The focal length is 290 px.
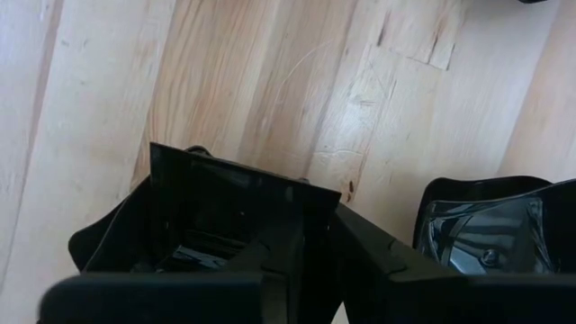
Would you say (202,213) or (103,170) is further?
(103,170)

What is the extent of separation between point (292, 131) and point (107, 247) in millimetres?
88

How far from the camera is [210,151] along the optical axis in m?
0.139

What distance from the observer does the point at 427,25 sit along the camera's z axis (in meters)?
0.140

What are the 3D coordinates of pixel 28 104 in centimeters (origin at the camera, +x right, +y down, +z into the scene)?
(-11.5, -2.6, 12.9)

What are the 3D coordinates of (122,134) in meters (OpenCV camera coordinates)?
(-0.076, -0.013, 0.134)

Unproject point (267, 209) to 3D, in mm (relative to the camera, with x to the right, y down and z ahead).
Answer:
(-7, 15, 96)

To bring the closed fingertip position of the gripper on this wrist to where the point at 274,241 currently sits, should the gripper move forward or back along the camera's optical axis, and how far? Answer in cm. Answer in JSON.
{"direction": "back", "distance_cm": 3.6}

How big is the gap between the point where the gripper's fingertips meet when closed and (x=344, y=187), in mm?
43

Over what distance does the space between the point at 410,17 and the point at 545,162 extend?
0.107m

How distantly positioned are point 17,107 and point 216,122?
0.087 metres

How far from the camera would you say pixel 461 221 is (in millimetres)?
130

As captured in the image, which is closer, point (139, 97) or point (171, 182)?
point (171, 182)

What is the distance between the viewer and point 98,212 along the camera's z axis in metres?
0.139

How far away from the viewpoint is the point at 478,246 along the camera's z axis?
128mm

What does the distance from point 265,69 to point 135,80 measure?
0.192ft

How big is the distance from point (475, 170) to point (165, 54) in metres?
0.164

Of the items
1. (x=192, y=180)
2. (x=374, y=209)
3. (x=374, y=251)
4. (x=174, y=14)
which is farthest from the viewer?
(x=374, y=209)

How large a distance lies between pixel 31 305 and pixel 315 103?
0.170 m

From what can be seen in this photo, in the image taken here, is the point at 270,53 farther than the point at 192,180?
Yes

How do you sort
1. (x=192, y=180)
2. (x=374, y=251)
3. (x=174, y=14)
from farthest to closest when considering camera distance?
(x=174, y=14), (x=192, y=180), (x=374, y=251)

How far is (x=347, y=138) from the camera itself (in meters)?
0.144

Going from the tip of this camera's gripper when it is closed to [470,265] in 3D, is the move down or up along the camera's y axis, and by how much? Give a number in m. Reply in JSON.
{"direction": "down", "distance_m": 0.027}

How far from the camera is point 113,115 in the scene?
0.133m

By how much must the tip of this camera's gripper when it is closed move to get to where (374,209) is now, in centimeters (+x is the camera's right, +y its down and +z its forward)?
(3.4, 0.5, 4.2)

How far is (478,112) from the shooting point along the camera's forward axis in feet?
0.486

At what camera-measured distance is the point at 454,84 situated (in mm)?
145
